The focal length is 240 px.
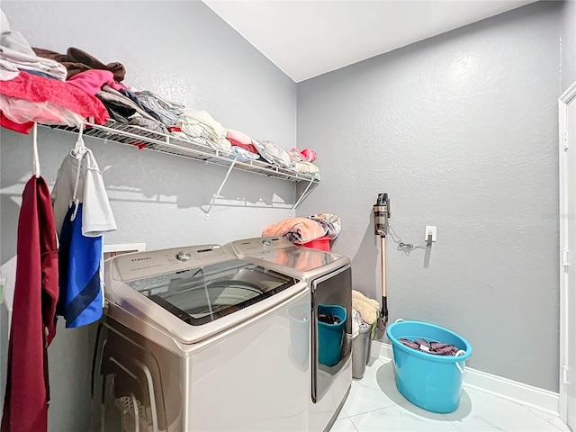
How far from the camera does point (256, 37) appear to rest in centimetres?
203

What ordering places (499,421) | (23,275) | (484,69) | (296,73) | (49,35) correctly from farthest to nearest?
(296,73) > (484,69) > (499,421) > (49,35) > (23,275)

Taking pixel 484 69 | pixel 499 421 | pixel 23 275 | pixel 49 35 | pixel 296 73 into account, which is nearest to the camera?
pixel 23 275

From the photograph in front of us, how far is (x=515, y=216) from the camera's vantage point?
1.72 meters

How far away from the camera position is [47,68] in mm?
754

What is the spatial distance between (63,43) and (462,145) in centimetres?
253

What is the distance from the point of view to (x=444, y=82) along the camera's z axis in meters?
1.96

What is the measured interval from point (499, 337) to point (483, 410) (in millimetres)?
504

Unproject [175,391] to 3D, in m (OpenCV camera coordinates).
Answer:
(-0.32, 0.49, 0.67)

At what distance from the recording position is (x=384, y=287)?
2.07m

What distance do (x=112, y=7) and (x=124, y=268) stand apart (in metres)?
1.33

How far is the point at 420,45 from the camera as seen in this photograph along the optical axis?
6.74ft

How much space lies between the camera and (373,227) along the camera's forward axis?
225 centimetres

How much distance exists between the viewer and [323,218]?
7.52 feet

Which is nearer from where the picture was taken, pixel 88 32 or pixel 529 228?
pixel 88 32

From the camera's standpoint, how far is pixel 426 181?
2018 mm

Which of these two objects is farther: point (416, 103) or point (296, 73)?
point (296, 73)

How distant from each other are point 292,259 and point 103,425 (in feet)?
3.76

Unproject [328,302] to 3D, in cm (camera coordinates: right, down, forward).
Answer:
(24, 52, 143)

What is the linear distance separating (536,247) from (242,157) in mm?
2119

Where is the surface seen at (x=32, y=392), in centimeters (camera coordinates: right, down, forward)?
(-76, 53, 71)

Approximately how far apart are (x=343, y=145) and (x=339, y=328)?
67.2 inches

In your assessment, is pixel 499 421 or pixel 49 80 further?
pixel 499 421
